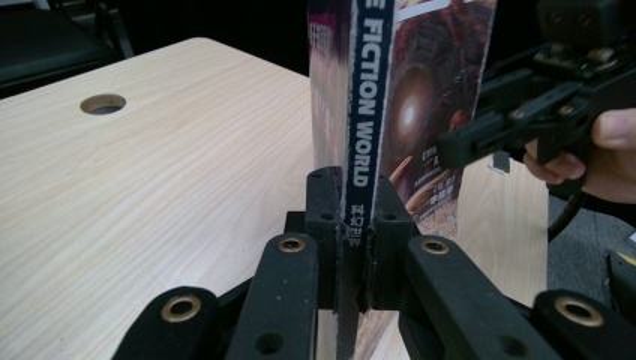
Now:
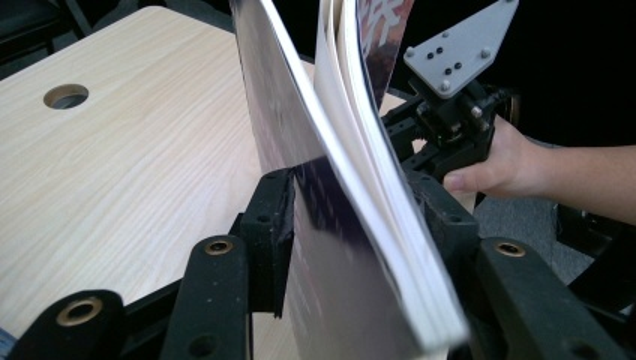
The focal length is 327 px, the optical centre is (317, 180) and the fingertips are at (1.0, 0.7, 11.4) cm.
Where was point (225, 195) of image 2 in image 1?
[257, 212]
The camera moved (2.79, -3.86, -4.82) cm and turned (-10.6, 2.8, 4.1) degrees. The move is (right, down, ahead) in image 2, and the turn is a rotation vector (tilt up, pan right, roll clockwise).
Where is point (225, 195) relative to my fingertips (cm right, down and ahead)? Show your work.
Same point in image 1: (257, 212)
Lens distortion: small
Corrected for the turn = (257, 212) rotated by (10.6, -2.8, -4.1) degrees = (241, 156)
Shift in y = 156 - 195 = -39 px
Pixels from centre = 156 - 180 = -24 px
Depth = (focal length * move down - pixels from centre * move ahead) / shift = (327 * (-3.86) - (-24) * (-4.82)) / (-39) = (-1262.22 - 115.68) / (-39) = -1377.9 / (-39) = 35.3 cm
Right of the camera = (x - centre x) * depth / focal length = (225 - 317) * 35.3 / 327 = -9.9 cm
Down from the camera = (y - centre y) * depth / focal length = (195 - 180) * 35.3 / 327 = 1.6 cm
From the fingertips = (right, down, depth) - fingertips = (-9.9, 1.6, 35.3) - (1.0, 0.7, 11.4) = (-10.9, 0.9, 23.9) cm
If I closed now, would that point be between the fingertips? no
